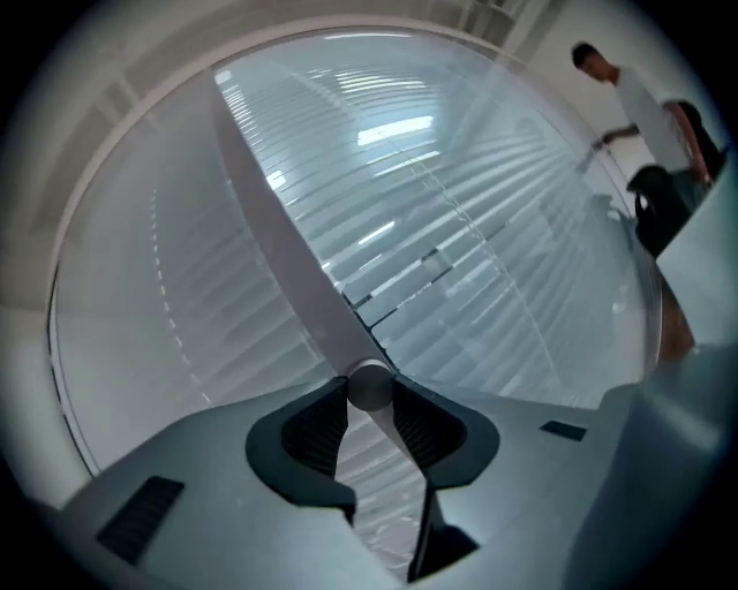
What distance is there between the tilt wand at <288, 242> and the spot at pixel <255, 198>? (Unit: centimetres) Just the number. 5.2
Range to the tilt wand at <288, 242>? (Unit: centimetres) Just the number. 10.9
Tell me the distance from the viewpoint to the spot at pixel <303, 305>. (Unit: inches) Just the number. 4.2
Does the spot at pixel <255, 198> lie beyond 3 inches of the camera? Yes.
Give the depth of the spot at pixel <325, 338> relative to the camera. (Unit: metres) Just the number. 0.105
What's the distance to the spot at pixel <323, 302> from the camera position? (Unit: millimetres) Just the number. 106
